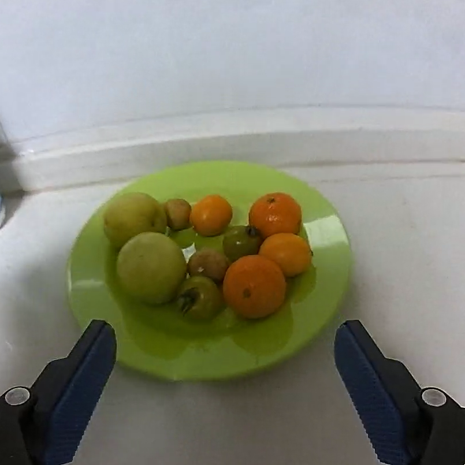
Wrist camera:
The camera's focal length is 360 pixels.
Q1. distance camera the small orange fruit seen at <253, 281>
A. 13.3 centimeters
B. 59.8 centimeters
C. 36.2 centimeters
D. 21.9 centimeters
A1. D.

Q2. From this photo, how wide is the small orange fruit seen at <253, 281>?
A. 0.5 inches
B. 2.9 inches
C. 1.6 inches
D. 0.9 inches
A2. C.

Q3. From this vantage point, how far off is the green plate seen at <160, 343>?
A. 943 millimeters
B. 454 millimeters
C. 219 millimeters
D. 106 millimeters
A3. C.

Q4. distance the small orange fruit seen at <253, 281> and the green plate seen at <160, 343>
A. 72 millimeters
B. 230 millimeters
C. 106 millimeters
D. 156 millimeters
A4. A.

